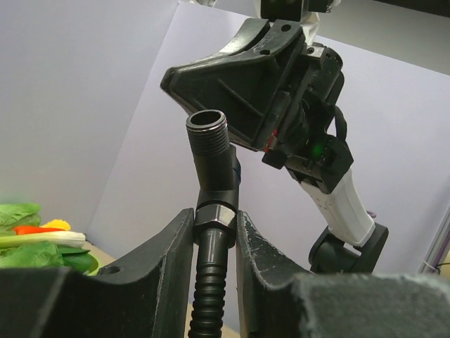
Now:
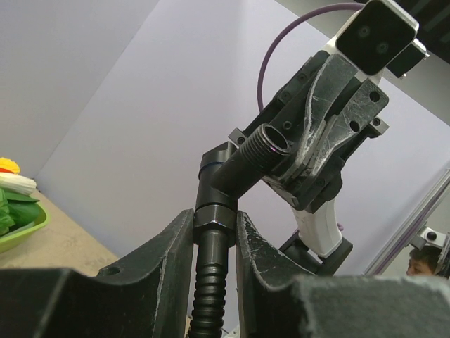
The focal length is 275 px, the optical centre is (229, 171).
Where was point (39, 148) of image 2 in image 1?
[84, 205]
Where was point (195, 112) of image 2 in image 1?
hidden
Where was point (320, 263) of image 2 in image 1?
[359, 255]
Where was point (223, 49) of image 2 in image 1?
hidden
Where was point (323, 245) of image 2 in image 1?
[355, 232]
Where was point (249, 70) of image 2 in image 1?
hidden
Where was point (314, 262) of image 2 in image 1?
[352, 255]
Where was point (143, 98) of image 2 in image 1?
[162, 138]
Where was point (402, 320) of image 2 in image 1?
on the gripper
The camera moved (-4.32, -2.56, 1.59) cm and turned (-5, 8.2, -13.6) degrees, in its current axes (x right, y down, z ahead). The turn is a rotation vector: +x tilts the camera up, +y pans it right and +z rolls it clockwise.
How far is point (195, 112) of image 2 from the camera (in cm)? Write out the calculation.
In image 1: hidden, so can't triangulate
Depth: about 86.5 cm
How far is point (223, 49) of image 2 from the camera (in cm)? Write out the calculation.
In image 1: hidden, so can't triangulate
Depth: about 85.1 cm
